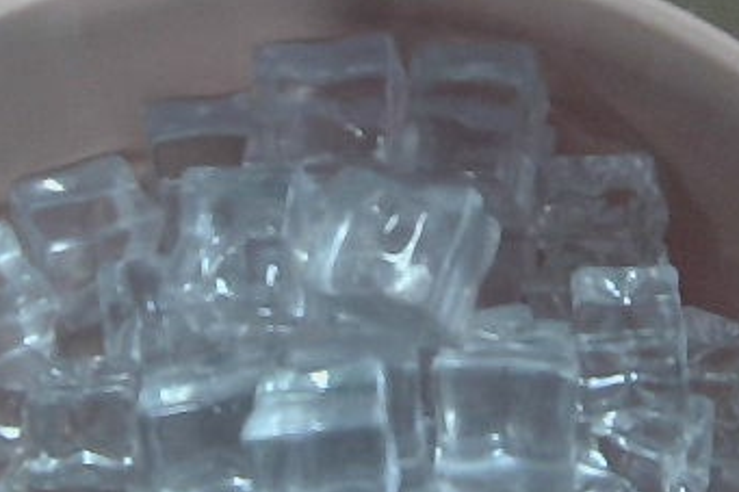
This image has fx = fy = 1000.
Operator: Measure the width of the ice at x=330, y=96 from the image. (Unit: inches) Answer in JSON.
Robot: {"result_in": 1.0}
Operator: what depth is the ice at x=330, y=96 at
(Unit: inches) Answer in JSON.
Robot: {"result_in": 6.4}
